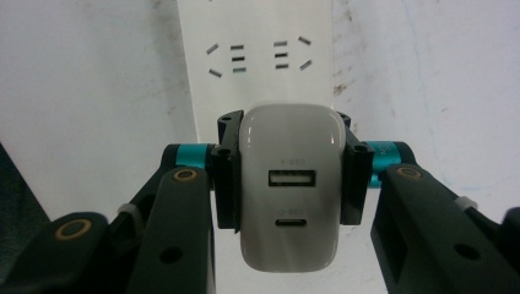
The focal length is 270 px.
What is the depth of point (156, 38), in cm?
17.7
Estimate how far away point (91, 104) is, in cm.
18.6
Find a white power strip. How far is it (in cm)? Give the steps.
Position in the image: (259, 41)
Endpoints: (188, 71), (330, 67)
Apparent span = √((330 - 188)² + (71 - 67)²) = 142 px
Physical span ≈ 8.3 cm
Depth = focal length × physical span / apparent span = 270 × 8.3 / 142 = 15.8 cm
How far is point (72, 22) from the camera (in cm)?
17.2
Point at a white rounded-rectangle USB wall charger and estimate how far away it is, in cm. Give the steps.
Position in the image: (291, 145)
Endpoints: (292, 104), (292, 271)
Apparent span = 271 - 104 = 167 px
Physical span ≈ 6.0 cm
Depth = focal length × physical span / apparent span = 270 × 6.0 / 167 = 9.7 cm
